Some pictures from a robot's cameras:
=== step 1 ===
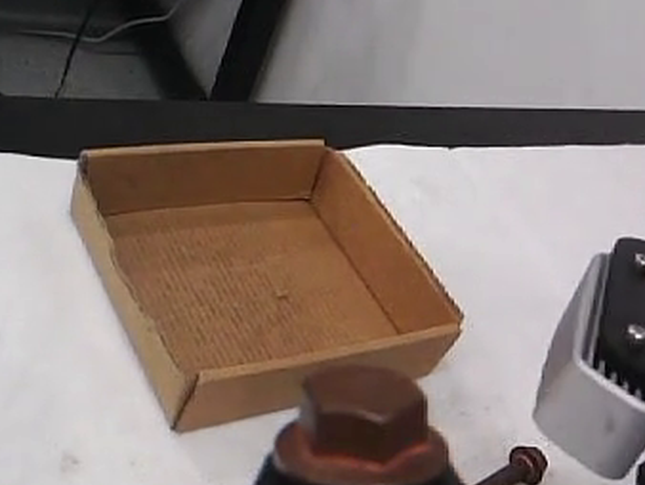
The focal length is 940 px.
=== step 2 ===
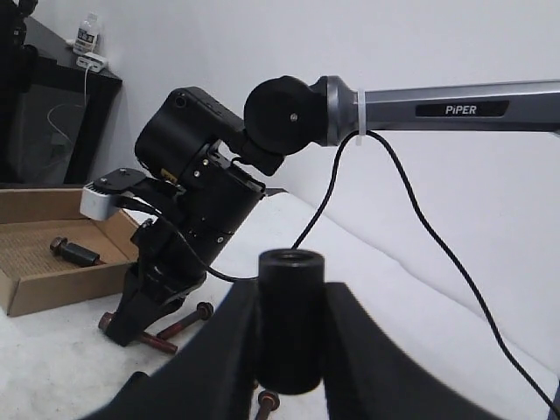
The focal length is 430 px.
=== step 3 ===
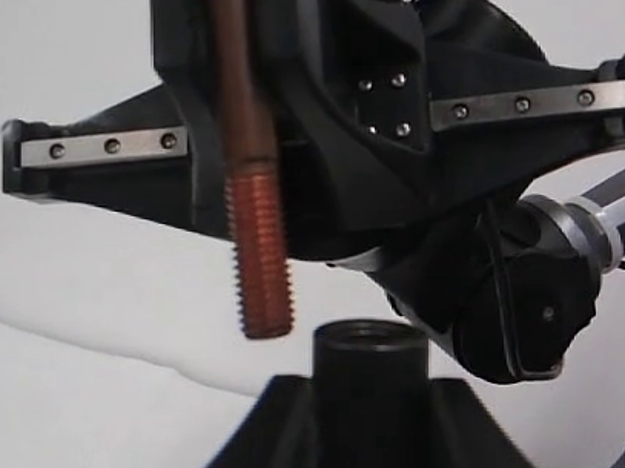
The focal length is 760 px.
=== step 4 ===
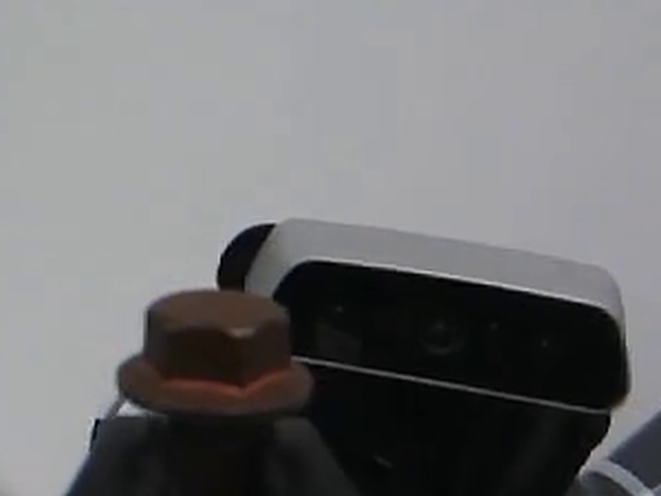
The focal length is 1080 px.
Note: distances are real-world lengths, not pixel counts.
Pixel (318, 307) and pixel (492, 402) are 3.9 cm apart.
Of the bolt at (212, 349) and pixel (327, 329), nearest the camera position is the bolt at (212, 349).
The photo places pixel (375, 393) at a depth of 22.6 cm.
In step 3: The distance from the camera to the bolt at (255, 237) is 12.2 cm.
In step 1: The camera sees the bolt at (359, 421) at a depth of 10.1 cm.
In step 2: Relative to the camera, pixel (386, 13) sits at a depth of 78.5 cm.
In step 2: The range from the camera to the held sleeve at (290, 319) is 10.4 cm.
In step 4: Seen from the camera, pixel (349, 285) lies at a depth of 21.9 cm.
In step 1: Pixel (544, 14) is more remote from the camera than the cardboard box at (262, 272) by 57.2 cm.
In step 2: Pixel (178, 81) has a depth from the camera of 120.8 cm.
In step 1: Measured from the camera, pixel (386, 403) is 10.3 cm away.
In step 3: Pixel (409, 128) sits 17.1 cm from the camera.
